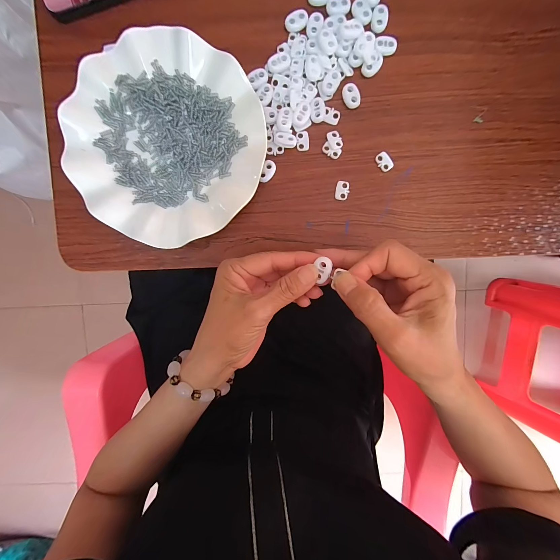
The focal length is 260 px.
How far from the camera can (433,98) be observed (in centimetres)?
25.8

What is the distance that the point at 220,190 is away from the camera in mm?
256

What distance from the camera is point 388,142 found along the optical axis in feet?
0.851

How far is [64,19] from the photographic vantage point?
0.817 feet

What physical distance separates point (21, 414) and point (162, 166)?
1.664 meters

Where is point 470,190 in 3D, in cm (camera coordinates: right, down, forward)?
(19.5, -9.1, 26.3)

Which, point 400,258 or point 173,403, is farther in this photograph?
point 173,403

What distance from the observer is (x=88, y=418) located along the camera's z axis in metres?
0.309

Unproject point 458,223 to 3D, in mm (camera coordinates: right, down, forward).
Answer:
(184, -58, 266)

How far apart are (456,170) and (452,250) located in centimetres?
8.0

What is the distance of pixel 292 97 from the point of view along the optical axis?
247 mm

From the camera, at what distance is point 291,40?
251 millimetres

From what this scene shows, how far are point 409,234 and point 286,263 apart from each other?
0.142m

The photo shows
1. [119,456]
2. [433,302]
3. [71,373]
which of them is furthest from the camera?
[71,373]

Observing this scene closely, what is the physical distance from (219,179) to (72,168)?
0.443 ft

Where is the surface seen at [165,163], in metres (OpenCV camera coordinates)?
(-0.114, -0.116, 0.257)

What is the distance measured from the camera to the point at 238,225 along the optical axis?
267 millimetres

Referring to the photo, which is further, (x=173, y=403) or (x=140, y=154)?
(x=140, y=154)

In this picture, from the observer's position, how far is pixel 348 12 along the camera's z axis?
0.248 meters

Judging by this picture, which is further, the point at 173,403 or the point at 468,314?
the point at 468,314

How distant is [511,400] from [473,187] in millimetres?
713

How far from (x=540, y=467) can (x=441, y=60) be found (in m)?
0.418

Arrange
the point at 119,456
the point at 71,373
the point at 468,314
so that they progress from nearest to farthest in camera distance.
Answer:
the point at 119,456 → the point at 71,373 → the point at 468,314
